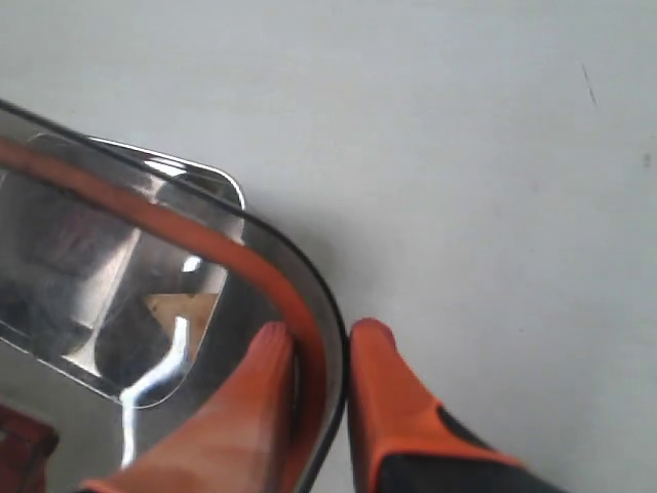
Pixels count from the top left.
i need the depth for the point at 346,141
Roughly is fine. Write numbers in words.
three hundred fifty-six millimetres
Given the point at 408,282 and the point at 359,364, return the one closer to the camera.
the point at 359,364
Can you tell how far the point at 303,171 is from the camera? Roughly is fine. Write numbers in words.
three hundred sixty-four millimetres
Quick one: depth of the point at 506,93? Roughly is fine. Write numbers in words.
three hundred nineteen millimetres
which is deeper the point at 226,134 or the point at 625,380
the point at 226,134
